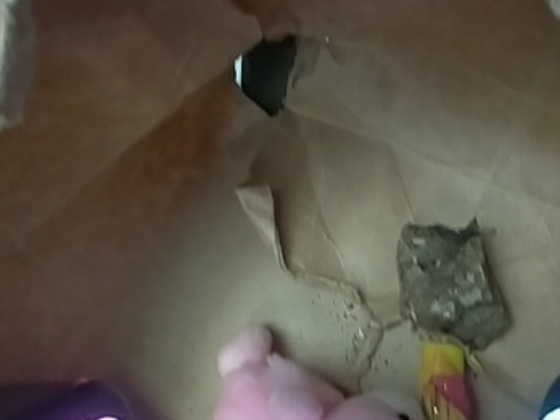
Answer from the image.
Prompt: Camera distance of point (47,226)?
Response: 16.0 cm

Prompt: How much distance lies between point (240,269) and point (156,113), point to point?
Response: 7.6 cm

Prompt: what depth is point (158,251) at
Response: 20.0 cm

Prompt: What's the camera's distance to point (428,240)?
Response: 15.7 cm

Prompt: Out of point (156,113) and point (240,269), which is closer in?
Response: Point (156,113)

Prompt: Depth reading at point (385,57)?
Response: 17.4 cm

